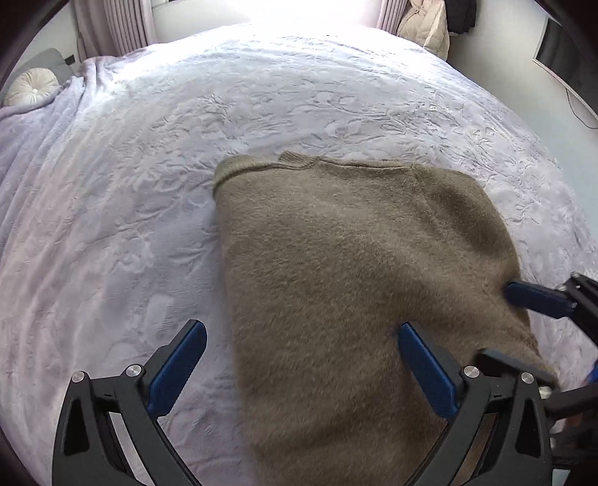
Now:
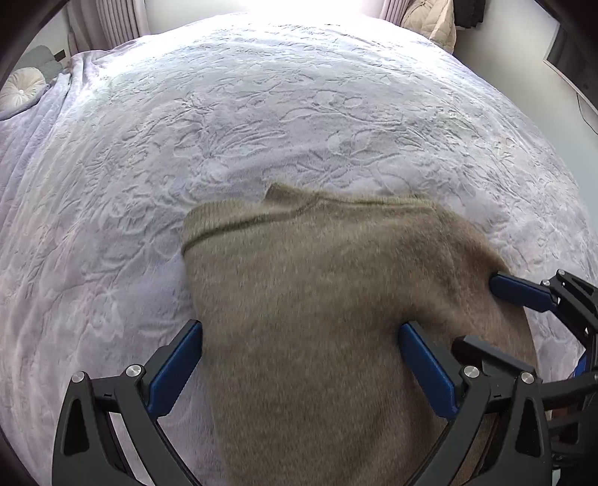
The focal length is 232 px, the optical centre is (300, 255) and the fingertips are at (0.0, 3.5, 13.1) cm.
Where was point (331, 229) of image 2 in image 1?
[327, 180]
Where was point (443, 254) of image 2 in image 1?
[418, 200]
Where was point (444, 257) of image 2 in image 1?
[419, 202]
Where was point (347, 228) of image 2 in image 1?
[339, 181]
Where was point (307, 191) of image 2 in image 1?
[312, 153]
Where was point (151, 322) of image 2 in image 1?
[181, 252]
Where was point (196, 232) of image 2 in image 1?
[225, 174]
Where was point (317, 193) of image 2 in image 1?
[318, 157]
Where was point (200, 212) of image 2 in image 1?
[227, 162]
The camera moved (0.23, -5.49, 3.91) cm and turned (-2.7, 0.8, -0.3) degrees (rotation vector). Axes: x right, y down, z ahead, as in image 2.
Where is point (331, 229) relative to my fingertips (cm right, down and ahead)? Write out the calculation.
Same point in image 1: (327, 180)
Lens distortion: too large to triangulate
Depth by eye ≈ 11.8 cm
Right of the camera = (x − centre x) × depth / focal length = (331 − 300) × 11.8 / 232 = 1.6 cm
Down from the camera = (y − centre y) × depth / focal length = (229 − 255) × 11.8 / 232 = -1.3 cm
From the fingertips = (right, down, depth) − fingertips = (1.6, -1.3, 11.8) − (0.0, 3.5, 13.1) = (1.6, -4.8, -1.3) cm
Between the fingers? no
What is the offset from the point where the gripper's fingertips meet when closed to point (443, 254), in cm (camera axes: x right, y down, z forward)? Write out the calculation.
Same point in image 1: (418, 200)
Lens distortion: too large to triangulate
Depth by eye ≈ 11.4 cm
Right of the camera ≈ 8.2 cm
Down from the camera ≈ 0.0 cm
From the fingertips = (right, down, depth) − fingertips = (8.2, 0.0, 11.4) − (0.0, 3.5, 13.1) = (8.2, -3.5, -1.7) cm
Between the fingers? no
